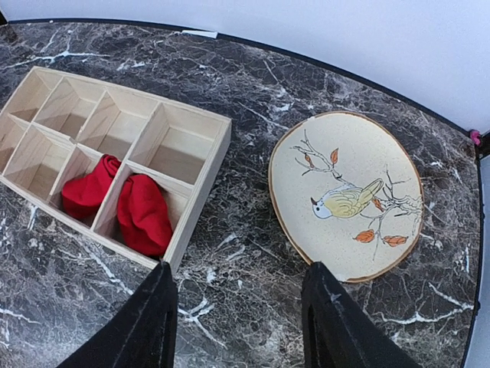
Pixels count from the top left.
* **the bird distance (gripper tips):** 23.1 cm.
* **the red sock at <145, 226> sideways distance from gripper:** Left: 9.1 cm.
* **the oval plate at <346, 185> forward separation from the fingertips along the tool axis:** 18.7 cm.
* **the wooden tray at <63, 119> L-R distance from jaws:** Left: 24.1 cm.
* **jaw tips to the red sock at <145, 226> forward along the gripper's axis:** 12.3 cm.
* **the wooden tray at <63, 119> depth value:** 29.7 cm.
